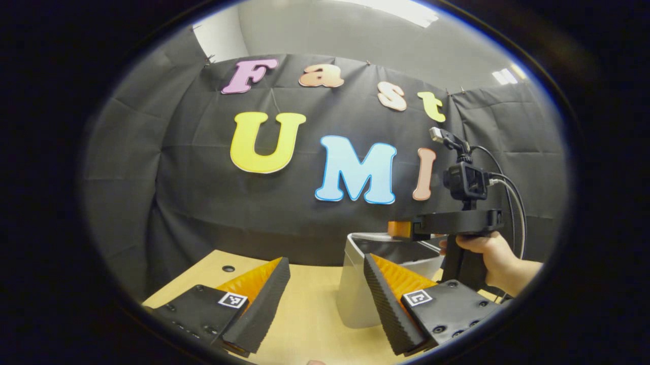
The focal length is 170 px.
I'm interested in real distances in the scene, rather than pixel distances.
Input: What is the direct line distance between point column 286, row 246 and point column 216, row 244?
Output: Around 38 centimetres.
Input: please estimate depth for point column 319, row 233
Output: That's 73 centimetres.
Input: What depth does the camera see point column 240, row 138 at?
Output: Estimated at 68 centimetres.
